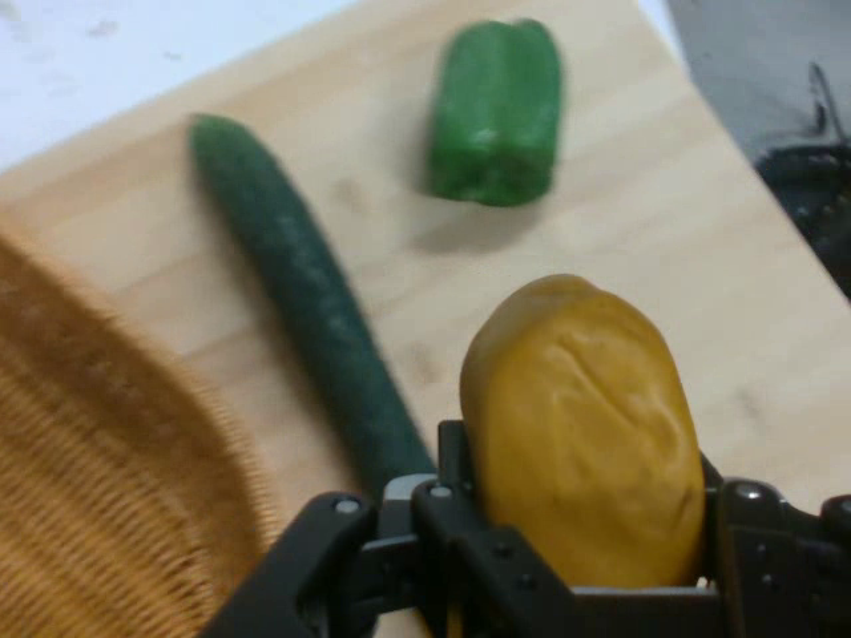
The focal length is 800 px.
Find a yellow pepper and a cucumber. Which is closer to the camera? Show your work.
Yellow pepper: at (585, 432), depth: about 14.0 cm
Cucumber: at (313, 319), depth: about 38.2 cm
Compare the depths: 14.0 < 38.2
Closer: yellow pepper
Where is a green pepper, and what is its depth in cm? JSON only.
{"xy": [495, 109], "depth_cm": 37.5}
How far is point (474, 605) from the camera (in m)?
0.107
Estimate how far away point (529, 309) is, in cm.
16.3
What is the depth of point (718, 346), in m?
0.405
